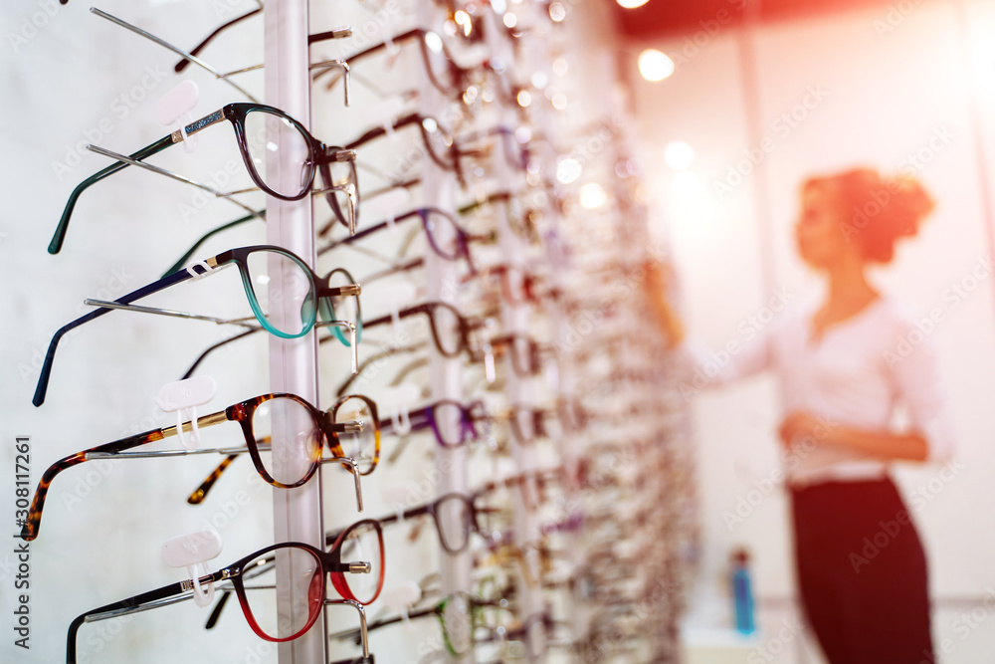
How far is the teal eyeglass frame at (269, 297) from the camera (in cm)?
47.7
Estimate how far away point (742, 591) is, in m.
1.481
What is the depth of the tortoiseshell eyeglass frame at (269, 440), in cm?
47.5
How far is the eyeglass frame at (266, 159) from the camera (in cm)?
48.8
